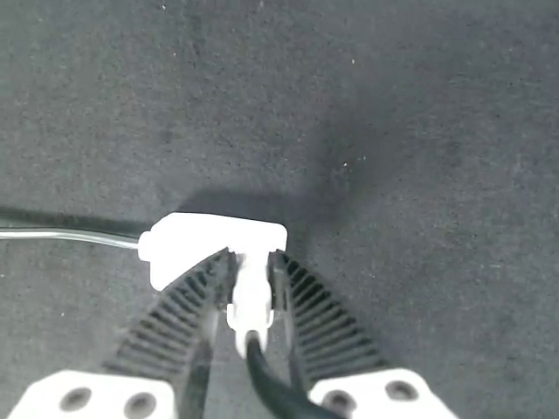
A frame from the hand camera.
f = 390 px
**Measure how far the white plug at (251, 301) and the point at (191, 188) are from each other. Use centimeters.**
5.8 centimeters

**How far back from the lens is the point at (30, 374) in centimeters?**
18.8 centimeters

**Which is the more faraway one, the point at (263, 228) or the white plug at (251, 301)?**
The point at (263, 228)

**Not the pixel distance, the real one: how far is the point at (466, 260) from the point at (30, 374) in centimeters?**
20.4 centimeters

